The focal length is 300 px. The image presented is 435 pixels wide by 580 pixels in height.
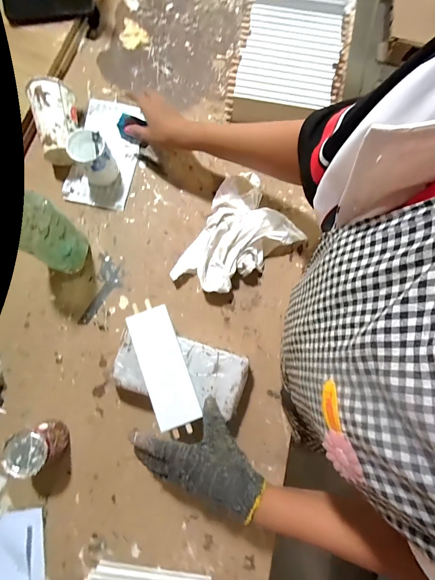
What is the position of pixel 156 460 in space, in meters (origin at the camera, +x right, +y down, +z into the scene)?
(-0.080, 0.222, 0.388)

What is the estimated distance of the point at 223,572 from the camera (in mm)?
469

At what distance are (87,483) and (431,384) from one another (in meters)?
0.533

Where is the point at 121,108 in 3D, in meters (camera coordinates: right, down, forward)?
(-0.203, -0.380, 0.628)

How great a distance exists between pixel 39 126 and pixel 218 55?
1.358 feet

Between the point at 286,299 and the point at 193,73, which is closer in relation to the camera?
the point at 286,299

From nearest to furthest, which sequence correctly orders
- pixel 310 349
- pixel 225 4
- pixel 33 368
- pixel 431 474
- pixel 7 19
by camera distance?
pixel 431 474 → pixel 310 349 → pixel 33 368 → pixel 7 19 → pixel 225 4

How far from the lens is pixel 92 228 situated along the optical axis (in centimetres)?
57.8

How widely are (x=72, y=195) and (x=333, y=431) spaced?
23.50 inches

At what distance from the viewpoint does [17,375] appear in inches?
20.67

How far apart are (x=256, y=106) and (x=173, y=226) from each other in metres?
0.275

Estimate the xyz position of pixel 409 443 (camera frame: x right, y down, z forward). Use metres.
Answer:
(0.123, 0.098, 0.191)

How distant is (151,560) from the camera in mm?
470

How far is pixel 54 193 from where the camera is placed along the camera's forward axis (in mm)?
590

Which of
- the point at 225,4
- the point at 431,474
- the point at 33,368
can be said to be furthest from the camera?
the point at 225,4

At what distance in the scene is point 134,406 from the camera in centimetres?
51.5

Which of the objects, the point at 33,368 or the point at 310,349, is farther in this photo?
the point at 33,368

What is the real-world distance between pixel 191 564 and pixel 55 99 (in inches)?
32.51

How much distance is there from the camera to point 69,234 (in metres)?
0.520

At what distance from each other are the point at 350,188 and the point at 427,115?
68mm

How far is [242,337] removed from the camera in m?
0.530

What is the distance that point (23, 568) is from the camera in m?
0.459

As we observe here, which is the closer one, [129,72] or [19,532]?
[19,532]
